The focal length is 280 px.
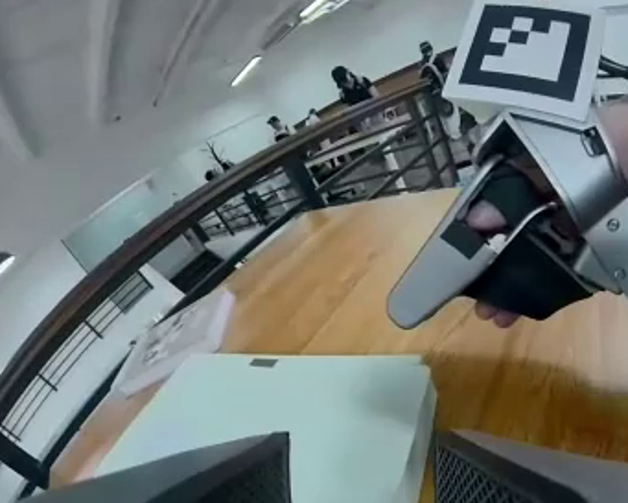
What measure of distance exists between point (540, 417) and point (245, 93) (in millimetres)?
8127

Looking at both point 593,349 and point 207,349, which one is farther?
point 207,349

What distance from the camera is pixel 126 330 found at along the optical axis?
17.945 feet

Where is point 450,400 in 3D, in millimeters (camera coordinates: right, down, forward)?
(107, 119, 181)

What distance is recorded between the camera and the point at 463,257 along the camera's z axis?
0.12 metres

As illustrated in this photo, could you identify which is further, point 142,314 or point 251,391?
point 142,314

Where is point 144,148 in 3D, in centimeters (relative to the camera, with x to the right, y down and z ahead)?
(-396.6, -246.2, 614.0)

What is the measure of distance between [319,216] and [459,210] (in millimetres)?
703

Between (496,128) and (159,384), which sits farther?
(159,384)

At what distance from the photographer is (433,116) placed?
168.1cm

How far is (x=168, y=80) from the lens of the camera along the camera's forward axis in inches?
204.25

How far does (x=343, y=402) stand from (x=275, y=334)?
8.62 inches

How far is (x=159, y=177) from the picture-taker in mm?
6549

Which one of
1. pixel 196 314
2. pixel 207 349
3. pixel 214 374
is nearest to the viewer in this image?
pixel 214 374

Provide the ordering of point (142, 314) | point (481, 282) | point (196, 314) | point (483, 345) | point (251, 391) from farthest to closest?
point (142, 314) → point (196, 314) → point (251, 391) → point (483, 345) → point (481, 282)

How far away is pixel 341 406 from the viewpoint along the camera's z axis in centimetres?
18.8

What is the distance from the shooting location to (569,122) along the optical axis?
3.20 inches

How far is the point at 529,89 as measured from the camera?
90mm

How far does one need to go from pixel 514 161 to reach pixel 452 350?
180 mm

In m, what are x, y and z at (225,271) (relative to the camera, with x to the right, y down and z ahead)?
(-0.297, 0.063, 0.931)

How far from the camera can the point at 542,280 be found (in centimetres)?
11.9

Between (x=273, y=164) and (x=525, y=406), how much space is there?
3.284 ft

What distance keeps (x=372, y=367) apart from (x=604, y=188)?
192 mm
